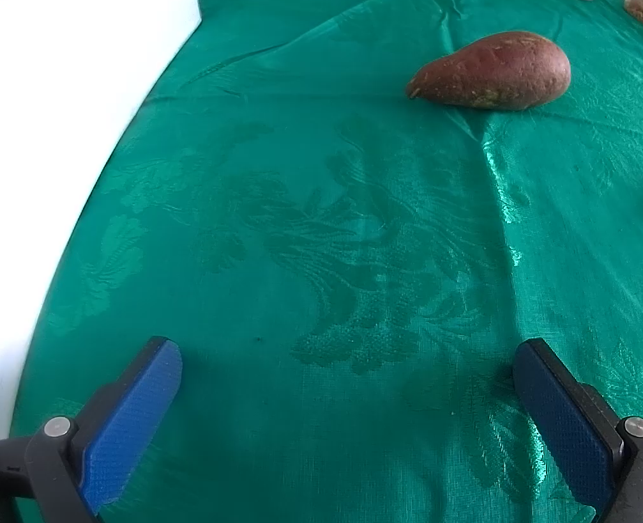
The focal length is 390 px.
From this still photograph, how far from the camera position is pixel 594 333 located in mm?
112

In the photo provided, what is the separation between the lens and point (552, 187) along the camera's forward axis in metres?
0.147

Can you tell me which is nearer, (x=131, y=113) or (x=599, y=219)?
(x=599, y=219)

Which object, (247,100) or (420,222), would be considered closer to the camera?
(420,222)

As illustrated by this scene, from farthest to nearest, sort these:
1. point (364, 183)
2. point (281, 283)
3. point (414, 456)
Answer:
point (364, 183) > point (281, 283) > point (414, 456)

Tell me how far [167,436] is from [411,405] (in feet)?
0.240

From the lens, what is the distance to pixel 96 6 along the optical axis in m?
0.127

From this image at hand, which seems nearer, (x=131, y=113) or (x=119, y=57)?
(x=119, y=57)

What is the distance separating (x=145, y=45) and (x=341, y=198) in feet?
0.477

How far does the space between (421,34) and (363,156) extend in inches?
4.91

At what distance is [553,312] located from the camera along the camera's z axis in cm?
11.8

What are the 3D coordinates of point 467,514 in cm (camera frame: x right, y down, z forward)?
(3.9, 7.2, 8.8)

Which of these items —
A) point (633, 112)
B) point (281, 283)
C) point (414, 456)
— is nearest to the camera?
point (414, 456)

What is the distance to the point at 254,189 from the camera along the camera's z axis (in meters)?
0.153

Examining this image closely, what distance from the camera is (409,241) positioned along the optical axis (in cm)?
13.7

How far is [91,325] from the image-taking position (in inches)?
4.90

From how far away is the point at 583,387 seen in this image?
7.7 cm

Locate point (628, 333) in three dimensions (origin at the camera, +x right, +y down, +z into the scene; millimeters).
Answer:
(110, 29, 110)

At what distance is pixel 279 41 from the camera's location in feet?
0.712

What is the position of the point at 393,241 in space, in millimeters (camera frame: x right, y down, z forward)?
(25, -7, 137)

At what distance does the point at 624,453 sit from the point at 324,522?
0.251 feet

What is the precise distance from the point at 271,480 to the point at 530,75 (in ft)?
0.622

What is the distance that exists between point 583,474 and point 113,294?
0.152 meters
